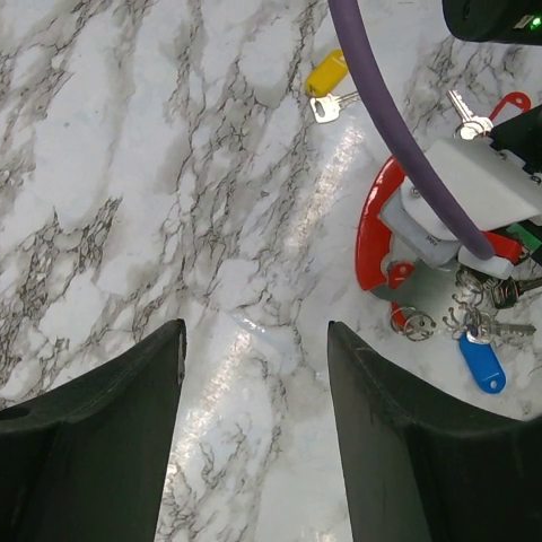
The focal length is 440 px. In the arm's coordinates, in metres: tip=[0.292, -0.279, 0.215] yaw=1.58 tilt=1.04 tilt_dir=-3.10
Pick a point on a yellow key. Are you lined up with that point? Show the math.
Yellow key: at (332, 70)
Going straight down, the gripper lands at: (280, 341)
Gap right in the picture ≈ 0.044 m
Gap up in the picture ≈ 0.219 m
Picture right, in the arm's axes = (cos(yaw), sin(yaw)) = (cos(1.58), sin(1.58)) = (-0.009, 1.000)
Picture up, in the arm's axes = (-sin(yaw), cos(yaw)) = (-1.000, -0.009)
Move = gap right × picture right + gap up × picture up = 0.044 × (-0.009, 1.000) + 0.219 × (-1.000, -0.009) = (-0.219, 0.042) m
New position = tip + move = (0.292, -0.279) + (-0.219, 0.042) = (0.073, -0.237) m
Distance to move = √((-0.219)² + 0.042²) = 0.223 m
Lined up (within 0.02 m)? 0.223 ≥ 0.02, so no
